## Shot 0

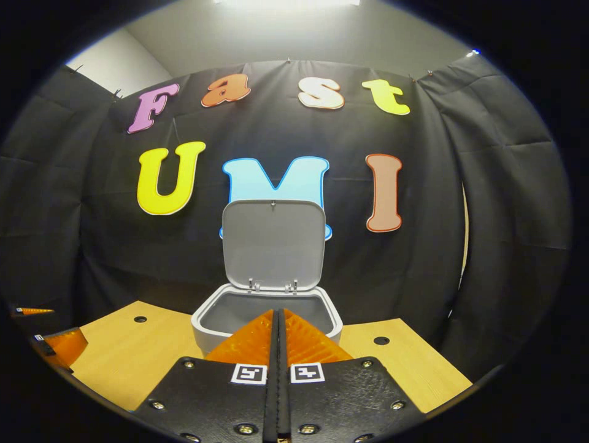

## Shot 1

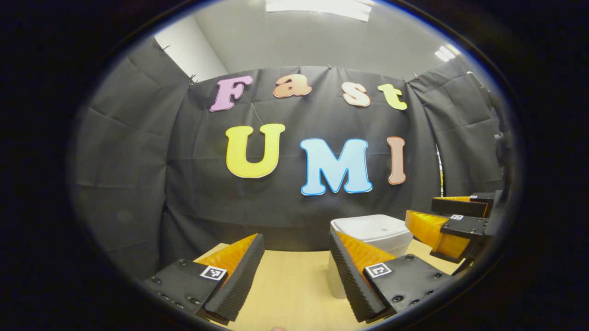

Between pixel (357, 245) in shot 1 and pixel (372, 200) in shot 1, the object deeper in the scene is pixel (372, 200) in shot 1.
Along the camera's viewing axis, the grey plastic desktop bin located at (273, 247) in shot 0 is 35.2 centimetres out.
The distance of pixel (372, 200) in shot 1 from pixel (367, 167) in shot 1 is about 22.3 centimetres.
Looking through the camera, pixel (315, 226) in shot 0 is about 35.0 centimetres away.
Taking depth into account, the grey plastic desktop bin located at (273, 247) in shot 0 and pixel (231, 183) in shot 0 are 33.6 centimetres apart.
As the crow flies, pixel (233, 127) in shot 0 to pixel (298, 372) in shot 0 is 73.4 centimetres.
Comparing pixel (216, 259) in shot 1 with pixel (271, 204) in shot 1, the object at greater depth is pixel (271, 204) in shot 1.
